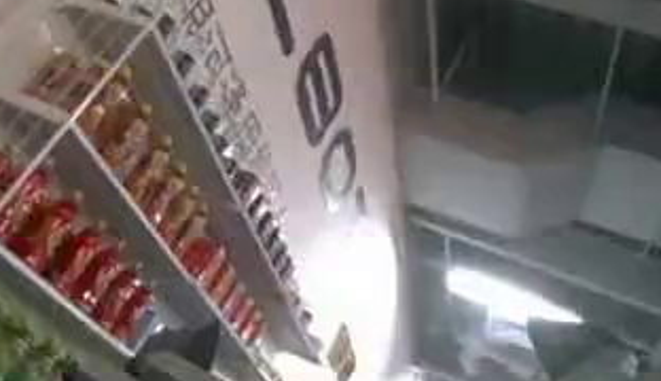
* **the point at (615, 168) depth from viewpoint:** 488 centimeters
* **the point at (172, 297) depth from viewpoint:** 264 centimeters
* **the point at (272, 134) depth from viewpoint:** 340 centimeters
* **the point at (140, 100) depth from viewpoint:** 194 centimeters
* **the point at (43, 178) depth from viewpoint:** 180 centimeters
* **the point at (70, 333) depth from viewpoint:** 212 centimeters
* **the point at (172, 297) distance from the point at (272, 134):** 106 centimeters
* **the point at (5, 94) camera depth:** 167 centimeters
